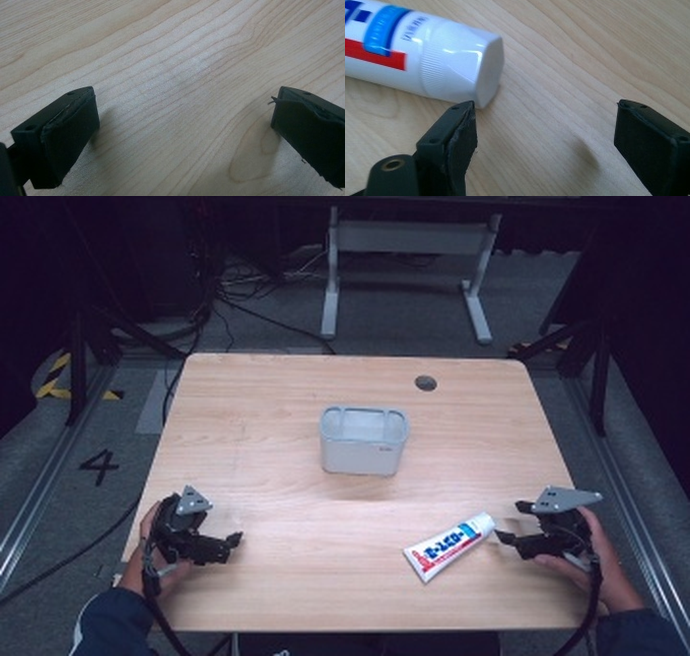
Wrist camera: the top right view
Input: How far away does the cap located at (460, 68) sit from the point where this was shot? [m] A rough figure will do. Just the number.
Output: 0.10
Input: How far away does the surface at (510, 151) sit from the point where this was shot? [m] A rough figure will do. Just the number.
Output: 0.12
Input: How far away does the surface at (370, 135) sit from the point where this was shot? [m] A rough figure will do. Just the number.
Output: 0.12
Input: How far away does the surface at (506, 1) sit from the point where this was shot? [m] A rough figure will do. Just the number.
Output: 0.16
